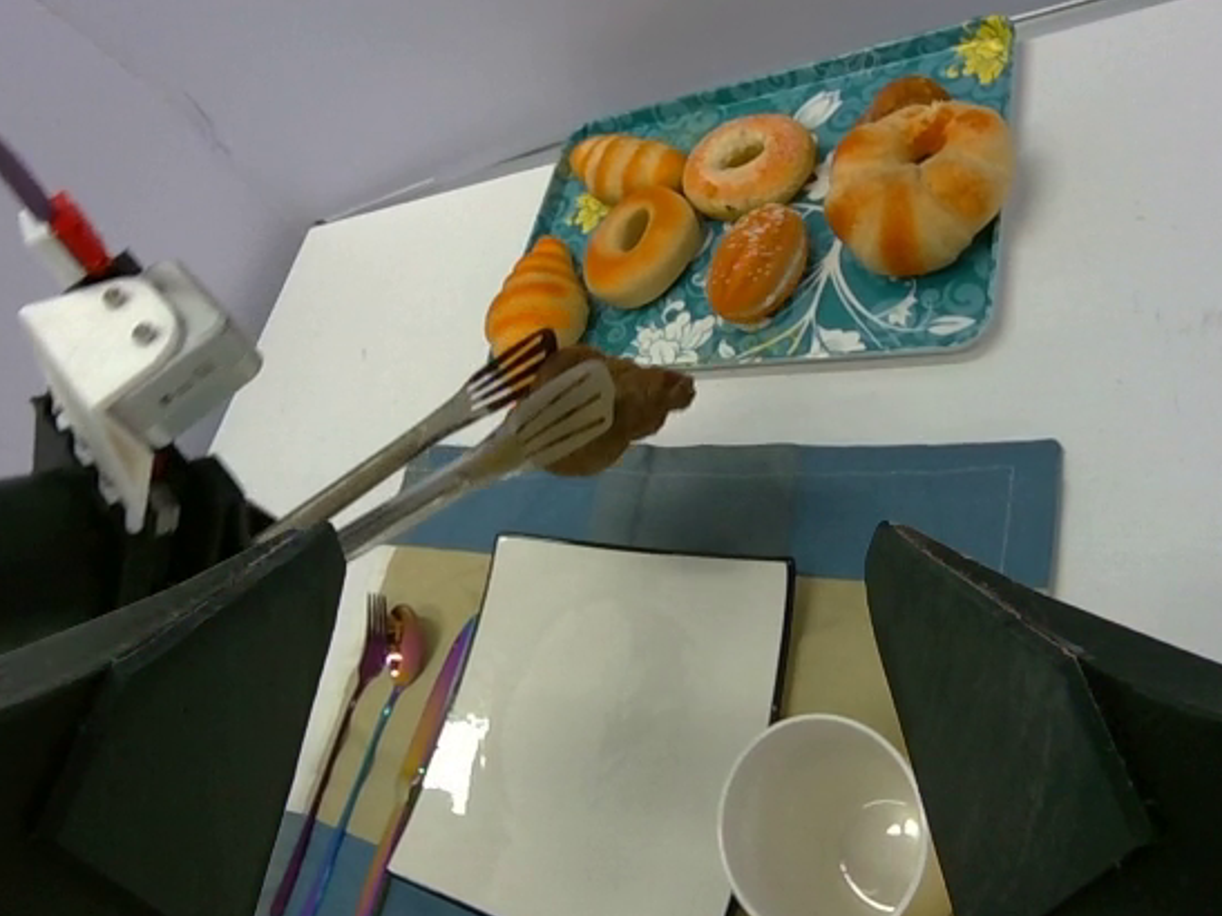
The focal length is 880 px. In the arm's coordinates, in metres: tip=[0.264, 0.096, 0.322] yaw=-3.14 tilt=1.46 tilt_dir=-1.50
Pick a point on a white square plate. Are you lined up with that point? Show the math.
White square plate: at (628, 669)
Where the gripper would land if lowered vertically: (993, 815)
Offset right in the image ≈ -0.177 m
Offset up in the image ≈ 0.092 m
Image right, in the arm's axes = (cos(yaw), sin(yaw)) = (cos(-3.14), sin(-3.14)) = (-1.000, -0.002)
Image up, in the arm's axes = (-sin(yaw), cos(yaw)) = (0.002, -1.000)
Move = offset right × image right + offset up × image up = -0.177 × (-1.000, -0.002) + 0.092 × (0.002, -1.000) = (0.177, -0.092) m
Target = tip + move = (0.264, 0.096) + (0.177, -0.092) = (0.441, 0.004) m
Length of the move = √(0.177² + (-0.092)²) = 0.199 m
Lined up (within 0.02 m)? 0.199 ≥ 0.02, so no
